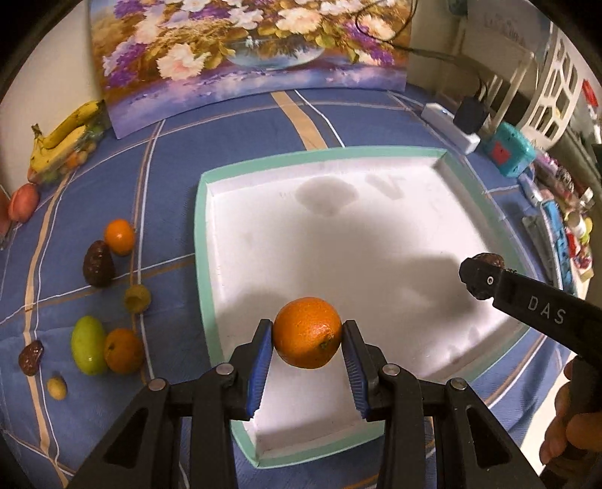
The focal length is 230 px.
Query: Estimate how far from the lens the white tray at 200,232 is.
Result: 15.9 cm from the camera.
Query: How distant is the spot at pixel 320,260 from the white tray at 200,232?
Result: It comes to 9.5 cm.
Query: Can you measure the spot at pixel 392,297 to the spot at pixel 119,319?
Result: roughly 23.2 cm
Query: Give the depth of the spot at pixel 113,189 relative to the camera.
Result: Roughly 20.8 cm.
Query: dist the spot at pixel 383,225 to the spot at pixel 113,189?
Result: The distance is about 32.4 cm.
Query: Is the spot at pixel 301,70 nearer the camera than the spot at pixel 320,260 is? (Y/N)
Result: N
